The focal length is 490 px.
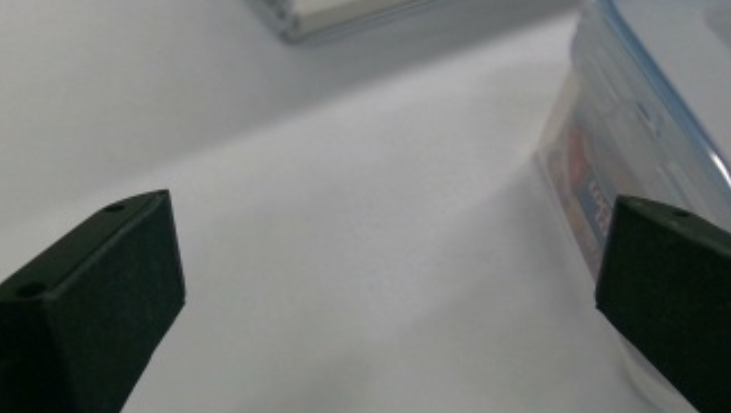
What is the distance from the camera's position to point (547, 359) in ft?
0.475

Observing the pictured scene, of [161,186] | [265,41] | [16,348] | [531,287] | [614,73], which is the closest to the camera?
[16,348]

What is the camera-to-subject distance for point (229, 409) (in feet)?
0.435

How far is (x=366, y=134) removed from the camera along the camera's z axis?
20.3 centimetres

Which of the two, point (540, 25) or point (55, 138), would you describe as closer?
point (55, 138)

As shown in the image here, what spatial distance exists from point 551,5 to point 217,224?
211 mm

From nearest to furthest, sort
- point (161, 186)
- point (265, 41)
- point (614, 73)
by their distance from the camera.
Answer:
point (614, 73) < point (161, 186) < point (265, 41)

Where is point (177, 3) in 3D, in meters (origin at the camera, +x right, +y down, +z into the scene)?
(-0.099, -0.106, 0.259)

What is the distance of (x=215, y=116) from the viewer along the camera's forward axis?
207 millimetres

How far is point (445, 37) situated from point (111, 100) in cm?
15.8

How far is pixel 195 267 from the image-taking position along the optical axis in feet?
0.529

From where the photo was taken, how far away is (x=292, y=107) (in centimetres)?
21.2

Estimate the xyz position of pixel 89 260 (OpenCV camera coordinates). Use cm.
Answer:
(-4.1, 0.8, 7.1)

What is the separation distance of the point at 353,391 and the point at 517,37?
7.57 inches

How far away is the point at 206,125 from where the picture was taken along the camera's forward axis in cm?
20.4

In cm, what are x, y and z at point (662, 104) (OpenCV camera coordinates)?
(7.4, -2.5, 12.4)

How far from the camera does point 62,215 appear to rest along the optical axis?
173 millimetres

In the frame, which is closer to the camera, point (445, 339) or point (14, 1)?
point (445, 339)

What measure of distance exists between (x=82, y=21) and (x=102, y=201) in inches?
4.89

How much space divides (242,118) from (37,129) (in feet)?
0.275

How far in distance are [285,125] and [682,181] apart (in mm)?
142

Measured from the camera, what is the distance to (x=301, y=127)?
20.4 cm

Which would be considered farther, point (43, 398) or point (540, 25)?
point (540, 25)
